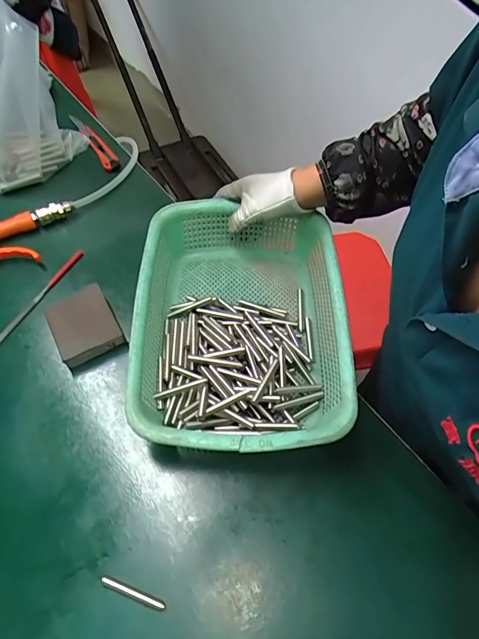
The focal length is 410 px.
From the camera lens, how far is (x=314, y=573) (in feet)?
1.267

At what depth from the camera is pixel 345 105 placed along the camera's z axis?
1513mm

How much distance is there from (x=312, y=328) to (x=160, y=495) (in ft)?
0.805

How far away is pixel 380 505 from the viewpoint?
16.12 inches

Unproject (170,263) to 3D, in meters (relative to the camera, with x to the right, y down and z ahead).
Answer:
(-0.087, -0.071, 0.526)

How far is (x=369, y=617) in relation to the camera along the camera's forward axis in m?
0.370

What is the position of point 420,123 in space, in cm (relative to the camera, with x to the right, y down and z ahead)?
(18.1, -19.6, 41.3)

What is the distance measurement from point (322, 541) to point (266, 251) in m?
0.343

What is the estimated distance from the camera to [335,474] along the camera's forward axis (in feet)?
1.374

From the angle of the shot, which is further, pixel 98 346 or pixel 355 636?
pixel 98 346

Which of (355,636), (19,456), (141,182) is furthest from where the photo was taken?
(141,182)

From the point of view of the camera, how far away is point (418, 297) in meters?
0.296

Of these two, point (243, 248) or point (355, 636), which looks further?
point (243, 248)

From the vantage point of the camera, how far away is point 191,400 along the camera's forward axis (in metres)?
0.433

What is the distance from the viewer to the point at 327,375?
44.2cm

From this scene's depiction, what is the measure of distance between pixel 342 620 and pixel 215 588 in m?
0.116

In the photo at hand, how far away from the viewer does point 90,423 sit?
1.434 feet

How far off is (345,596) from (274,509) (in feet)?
0.313

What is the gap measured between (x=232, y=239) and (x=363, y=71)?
1361mm

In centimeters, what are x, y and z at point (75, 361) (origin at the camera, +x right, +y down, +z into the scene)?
(-18.1, 4.6, 45.8)

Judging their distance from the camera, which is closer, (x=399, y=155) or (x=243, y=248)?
(x=399, y=155)

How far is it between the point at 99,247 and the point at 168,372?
0.216 metres

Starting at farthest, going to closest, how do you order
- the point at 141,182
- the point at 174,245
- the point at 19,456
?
the point at 141,182 > the point at 174,245 > the point at 19,456
